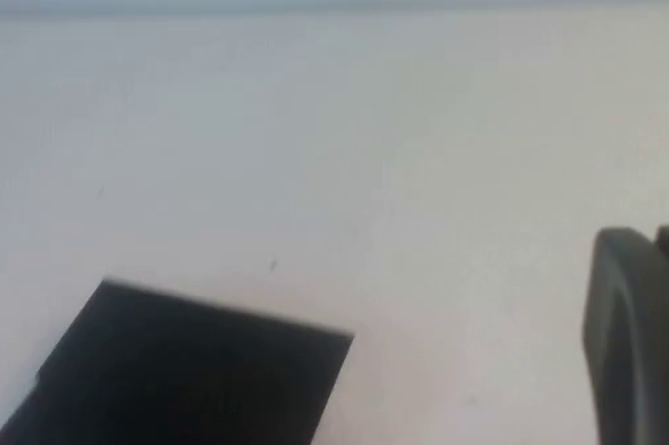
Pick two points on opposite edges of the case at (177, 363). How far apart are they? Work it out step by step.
Actual size ≈ 17.1 cm
Edges: (44, 363), (341, 363)
Size in pixels = 341 − 44 = 297 px
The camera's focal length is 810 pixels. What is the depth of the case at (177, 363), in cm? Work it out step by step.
Depth = focal length × actual size ÷ size in pixels = 810 × 17.1 ÷ 297 = 46.6 cm
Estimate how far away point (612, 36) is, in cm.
71.6
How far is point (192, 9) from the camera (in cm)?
82.4
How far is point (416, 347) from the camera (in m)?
0.48
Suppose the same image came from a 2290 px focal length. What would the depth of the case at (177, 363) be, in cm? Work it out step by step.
Depth = focal length × actual size ÷ size in pixels = 2290 × 17.1 ÷ 297 = 131.8 cm
